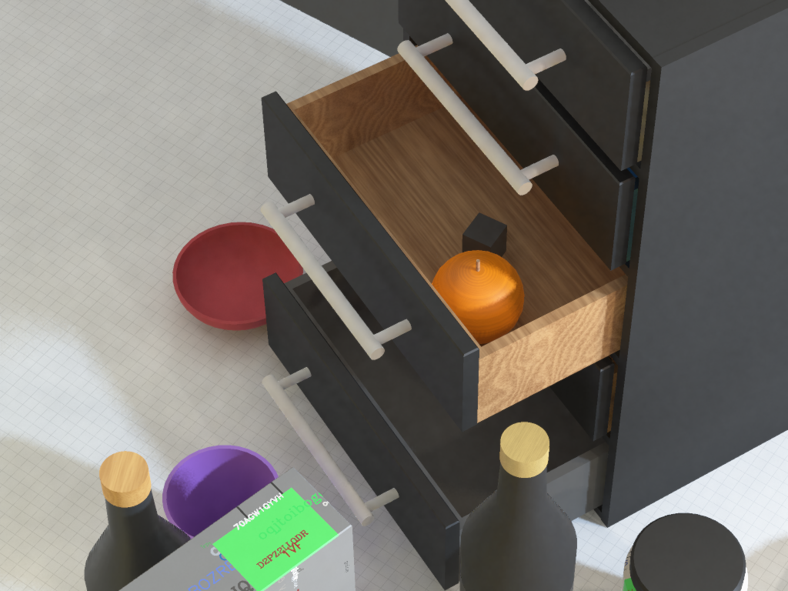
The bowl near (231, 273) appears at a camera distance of 184 cm.
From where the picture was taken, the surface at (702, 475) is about 172 cm away.
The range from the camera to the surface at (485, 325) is 150 cm.
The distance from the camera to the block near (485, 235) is 156 cm.
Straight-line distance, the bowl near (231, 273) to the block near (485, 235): 34 cm.
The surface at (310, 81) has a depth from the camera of 197 cm.
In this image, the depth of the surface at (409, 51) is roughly 151 cm.
